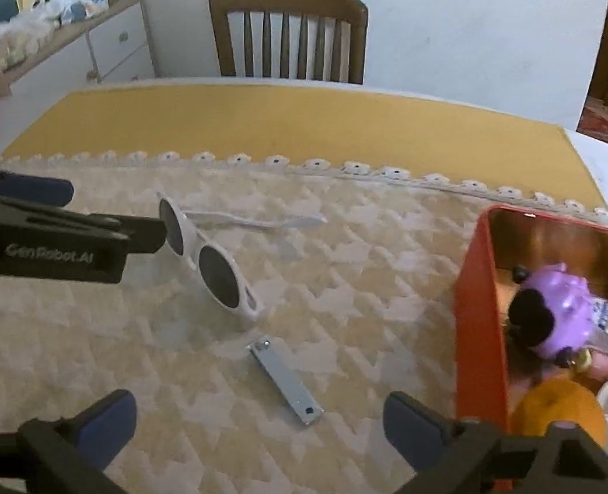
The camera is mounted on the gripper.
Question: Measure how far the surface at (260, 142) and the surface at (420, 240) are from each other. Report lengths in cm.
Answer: 18.3cm or so.

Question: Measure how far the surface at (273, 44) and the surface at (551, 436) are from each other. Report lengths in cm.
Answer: 117.8cm or so.

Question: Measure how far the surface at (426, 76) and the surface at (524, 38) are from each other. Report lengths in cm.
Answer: 31.1cm or so.

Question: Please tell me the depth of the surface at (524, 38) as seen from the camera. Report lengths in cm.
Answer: Depth: 96.5cm.

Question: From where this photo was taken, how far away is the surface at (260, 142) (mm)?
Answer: Somewhere near 405mm.

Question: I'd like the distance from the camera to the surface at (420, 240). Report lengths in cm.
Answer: The depth is 31.0cm.

